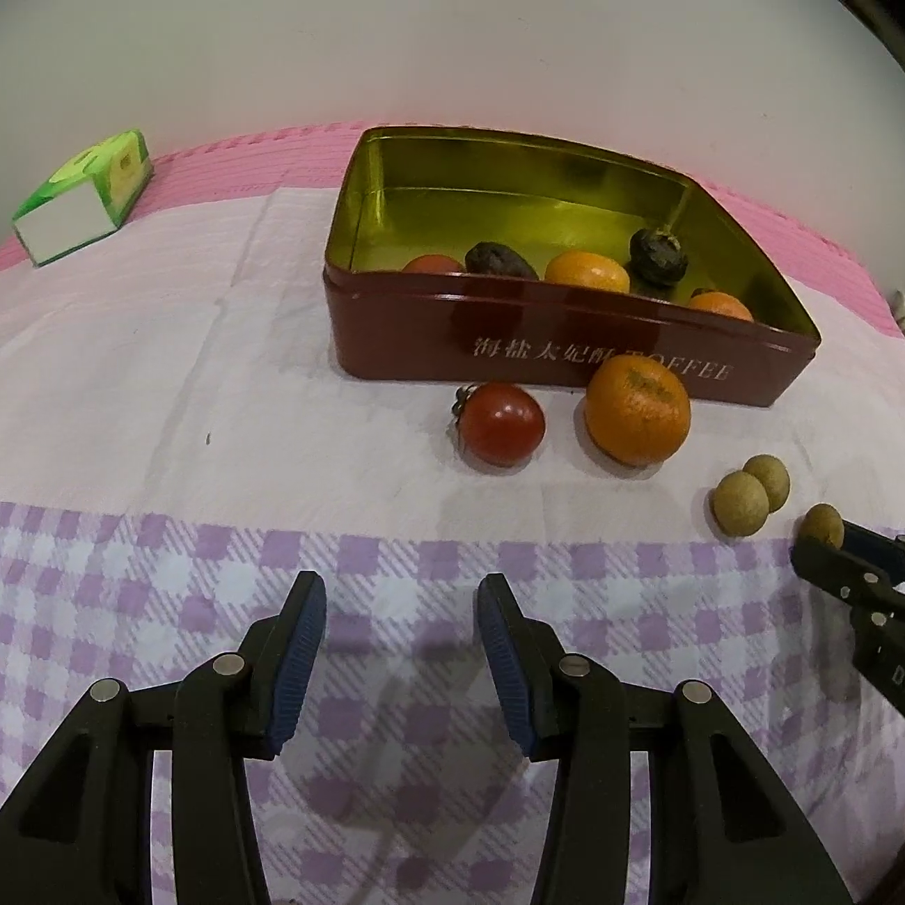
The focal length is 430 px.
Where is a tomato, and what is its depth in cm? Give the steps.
Position in the image: (499, 416)
Endpoints: (459, 433), (543, 415)
Apparent span = sqrt((543 - 459)^2 + (433 - 415)^2) = 86 px
Physical span ≈ 2.9 cm
Depth = focal length * physical span / apparent span = 430 * 2.9 / 86 = 14.5 cm
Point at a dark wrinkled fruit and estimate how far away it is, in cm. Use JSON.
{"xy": [495, 259], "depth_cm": 15.3}
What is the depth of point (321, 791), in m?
0.098
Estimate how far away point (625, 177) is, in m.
0.215
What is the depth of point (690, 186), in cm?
19.8
